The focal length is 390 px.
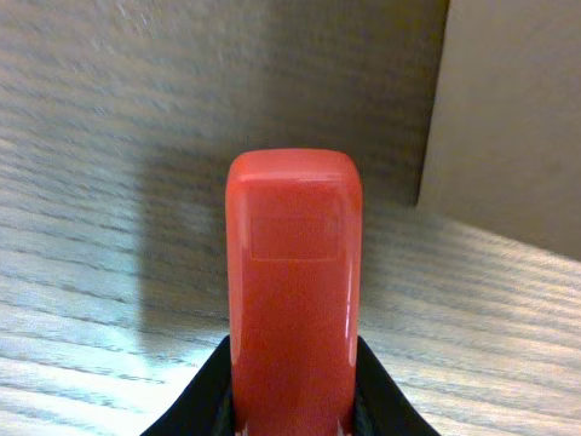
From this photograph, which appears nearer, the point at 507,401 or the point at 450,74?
the point at 450,74

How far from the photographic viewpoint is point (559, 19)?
2.50 inches

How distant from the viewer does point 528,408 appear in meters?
0.120

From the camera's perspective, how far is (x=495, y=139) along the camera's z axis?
76 mm

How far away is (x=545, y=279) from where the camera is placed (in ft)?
0.371

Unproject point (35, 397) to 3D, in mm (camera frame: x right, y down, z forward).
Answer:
(-67, 47, 102)

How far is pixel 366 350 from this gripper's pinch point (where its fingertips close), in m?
0.021

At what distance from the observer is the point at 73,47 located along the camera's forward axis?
0.090 m

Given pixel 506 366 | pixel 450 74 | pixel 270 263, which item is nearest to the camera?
pixel 270 263

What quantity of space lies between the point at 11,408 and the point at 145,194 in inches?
2.66

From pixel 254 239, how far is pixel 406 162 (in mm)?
58

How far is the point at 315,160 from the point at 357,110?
4.2 centimetres

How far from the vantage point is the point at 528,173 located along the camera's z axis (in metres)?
0.067

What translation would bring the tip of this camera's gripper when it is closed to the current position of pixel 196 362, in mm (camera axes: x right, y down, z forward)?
(-24, 5, 10)

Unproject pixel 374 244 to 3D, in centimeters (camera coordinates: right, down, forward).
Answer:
(2.3, 0.7, 10.5)

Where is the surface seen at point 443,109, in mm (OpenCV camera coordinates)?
(38, -27, 96)

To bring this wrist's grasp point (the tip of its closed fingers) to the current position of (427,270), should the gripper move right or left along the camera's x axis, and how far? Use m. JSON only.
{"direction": "right", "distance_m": 0.039}

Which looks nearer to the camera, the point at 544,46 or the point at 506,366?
the point at 544,46

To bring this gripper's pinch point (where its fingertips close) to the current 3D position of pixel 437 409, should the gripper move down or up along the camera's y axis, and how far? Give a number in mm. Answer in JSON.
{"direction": "down", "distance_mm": 24}

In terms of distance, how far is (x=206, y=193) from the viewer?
0.098m

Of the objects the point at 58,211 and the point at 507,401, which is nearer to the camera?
the point at 58,211

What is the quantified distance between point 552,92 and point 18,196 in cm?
11.3

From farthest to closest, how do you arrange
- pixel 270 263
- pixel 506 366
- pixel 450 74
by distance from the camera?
pixel 506 366, pixel 450 74, pixel 270 263

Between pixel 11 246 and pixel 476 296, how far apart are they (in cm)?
12.3

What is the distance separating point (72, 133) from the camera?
93 millimetres

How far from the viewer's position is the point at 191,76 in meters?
0.093
